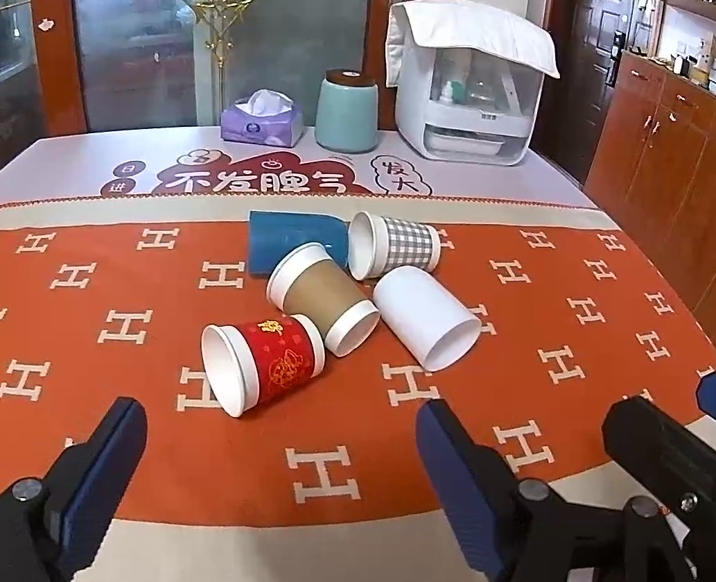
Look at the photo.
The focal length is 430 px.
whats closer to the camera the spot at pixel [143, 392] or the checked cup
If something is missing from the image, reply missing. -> Of the spot at pixel [143, 392] and the checked cup, the shallower in depth is the spot at pixel [143, 392].
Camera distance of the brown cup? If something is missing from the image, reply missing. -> Measured from the camera, the brown cup is 37.5 cm away.
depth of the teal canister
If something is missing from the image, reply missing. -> From the viewpoint of this photo, the teal canister is 72.6 cm away.
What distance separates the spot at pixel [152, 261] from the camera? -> The distance from the camera to the spot at pixel [152, 261] is 46.1 cm.
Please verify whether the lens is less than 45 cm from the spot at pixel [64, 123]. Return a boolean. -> False
